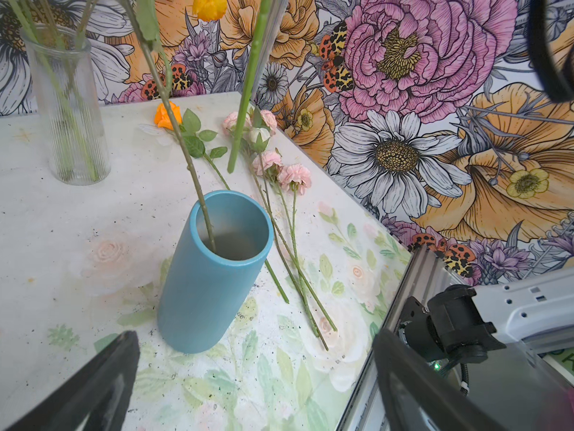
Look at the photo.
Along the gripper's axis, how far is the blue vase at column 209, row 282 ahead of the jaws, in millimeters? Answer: 81 millimeters.
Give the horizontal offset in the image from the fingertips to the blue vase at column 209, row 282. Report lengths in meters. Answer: 0.038 meters to the left, approximately.
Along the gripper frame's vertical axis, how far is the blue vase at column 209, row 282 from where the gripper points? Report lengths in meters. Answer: Move 0.044 meters down.
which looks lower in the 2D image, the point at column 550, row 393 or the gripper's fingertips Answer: The point at column 550, row 393 is lower in the 2D image.
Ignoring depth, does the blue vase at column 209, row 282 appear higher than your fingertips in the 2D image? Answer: Yes.
